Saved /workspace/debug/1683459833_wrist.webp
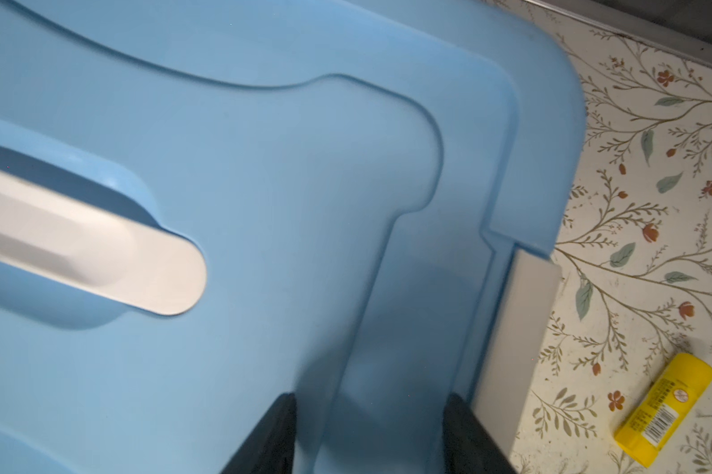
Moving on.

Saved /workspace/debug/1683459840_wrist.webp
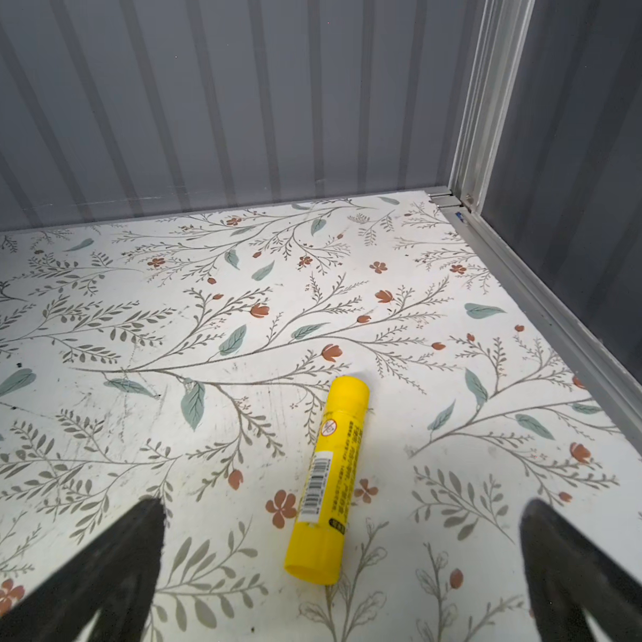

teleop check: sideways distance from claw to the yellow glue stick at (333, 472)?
0.3 cm left
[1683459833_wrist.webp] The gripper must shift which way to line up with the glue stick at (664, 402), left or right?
Right
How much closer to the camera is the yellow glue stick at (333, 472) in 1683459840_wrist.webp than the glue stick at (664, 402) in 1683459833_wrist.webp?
7.6 cm
